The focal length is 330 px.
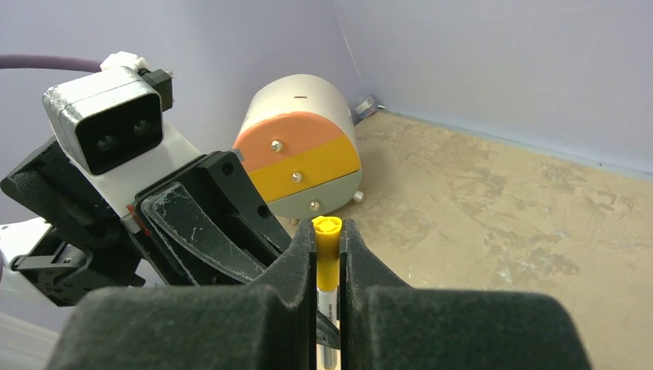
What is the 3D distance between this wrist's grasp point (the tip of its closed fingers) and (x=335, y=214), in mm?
555

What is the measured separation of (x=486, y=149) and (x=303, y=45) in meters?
0.477

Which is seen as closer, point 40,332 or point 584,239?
point 40,332

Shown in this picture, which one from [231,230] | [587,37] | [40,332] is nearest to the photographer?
[231,230]

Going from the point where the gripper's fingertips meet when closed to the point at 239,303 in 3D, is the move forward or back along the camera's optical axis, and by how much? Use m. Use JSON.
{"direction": "back", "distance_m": 0.116}

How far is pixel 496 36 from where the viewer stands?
53.6 centimetres

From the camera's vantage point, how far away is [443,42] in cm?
62.0

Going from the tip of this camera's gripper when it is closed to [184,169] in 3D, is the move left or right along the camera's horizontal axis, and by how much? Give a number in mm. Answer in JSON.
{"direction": "left", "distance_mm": 84}

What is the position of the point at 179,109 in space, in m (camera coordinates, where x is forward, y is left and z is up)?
(0.680, 0.316, 0.164)

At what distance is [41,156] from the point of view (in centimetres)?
20.0

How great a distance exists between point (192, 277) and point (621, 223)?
1.801 ft

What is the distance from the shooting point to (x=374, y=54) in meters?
0.796

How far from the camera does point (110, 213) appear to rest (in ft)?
0.762

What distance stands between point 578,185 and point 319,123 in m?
0.425

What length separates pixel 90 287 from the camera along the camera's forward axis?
0.257 meters

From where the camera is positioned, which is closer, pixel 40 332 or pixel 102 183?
pixel 102 183

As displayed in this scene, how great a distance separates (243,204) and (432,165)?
1.839 ft

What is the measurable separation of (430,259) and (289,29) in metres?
0.586

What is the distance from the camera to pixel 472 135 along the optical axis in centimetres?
69.7

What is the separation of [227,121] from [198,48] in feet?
0.518

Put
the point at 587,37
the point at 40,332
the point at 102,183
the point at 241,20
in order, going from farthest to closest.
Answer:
the point at 241,20 → the point at 587,37 → the point at 40,332 → the point at 102,183

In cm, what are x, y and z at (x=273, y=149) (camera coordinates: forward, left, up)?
(57.8, 10.2, 6.9)

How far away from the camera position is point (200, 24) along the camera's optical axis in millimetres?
650

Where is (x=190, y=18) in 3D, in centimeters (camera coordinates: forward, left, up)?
(63.6, 27.4, 32.9)

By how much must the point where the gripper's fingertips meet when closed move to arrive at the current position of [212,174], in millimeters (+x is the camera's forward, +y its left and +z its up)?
(36, 66, 24)

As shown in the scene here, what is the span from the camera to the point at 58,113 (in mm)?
140

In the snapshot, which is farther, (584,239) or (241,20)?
(241,20)
